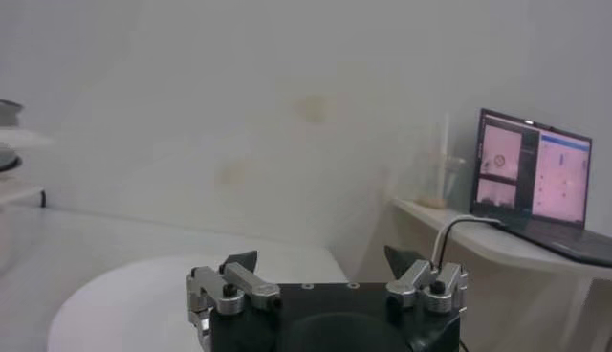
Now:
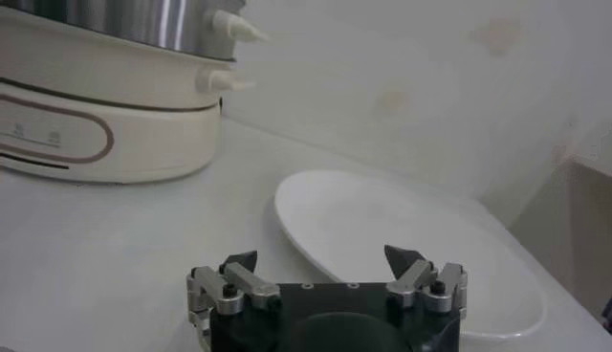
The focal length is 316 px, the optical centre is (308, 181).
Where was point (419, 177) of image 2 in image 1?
[270, 237]
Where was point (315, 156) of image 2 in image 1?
[155, 236]
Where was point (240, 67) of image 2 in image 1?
[64, 153]
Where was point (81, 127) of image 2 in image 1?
out of view
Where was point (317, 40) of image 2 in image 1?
[147, 122]
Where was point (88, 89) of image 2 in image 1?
out of view
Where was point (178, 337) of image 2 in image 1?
out of view
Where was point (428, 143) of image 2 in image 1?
[272, 204]
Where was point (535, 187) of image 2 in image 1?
[370, 229]
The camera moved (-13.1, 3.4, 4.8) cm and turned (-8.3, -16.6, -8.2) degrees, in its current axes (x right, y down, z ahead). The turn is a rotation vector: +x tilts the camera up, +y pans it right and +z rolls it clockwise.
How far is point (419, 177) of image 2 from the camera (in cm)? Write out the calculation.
Same point in image 1: (270, 237)
Lens distortion: small
With the camera's turn undone = (270, 237) rotated by (8.3, 16.6, 8.2) degrees = (358, 191)
Shift in x = 358 − 419 = -61 px
Pixels from centre = 358 − 308 = 50 px
Depth = (focal length × move right − pixels from centre × move ahead) ÷ shift = (316 × (-13.1) − 50 × 4.8) ÷ (-61) = (-4139.6 − 240) ÷ (-61) = -4379.6 ÷ (-61) = 71.8 cm
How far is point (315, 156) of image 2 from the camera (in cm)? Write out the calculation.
Same point in image 1: (155, 236)
Lens distortion: small
With the camera's turn undone = (155, 236) rotated by (8.3, 16.6, 8.2) degrees = (255, 173)
Shift in x = 255 − 315 = -60 px
Pixels from centre = 255 − 308 = -53 px
Depth = (focal length × move right − pixels from centre × move ahead) ÷ shift = (316 × (-13.1) − (-53) × 4.8) ÷ (-60) = (-4139.6 − (-254.4)) ÷ (-60) = -3885.2 ÷ (-60) = 64.8 cm
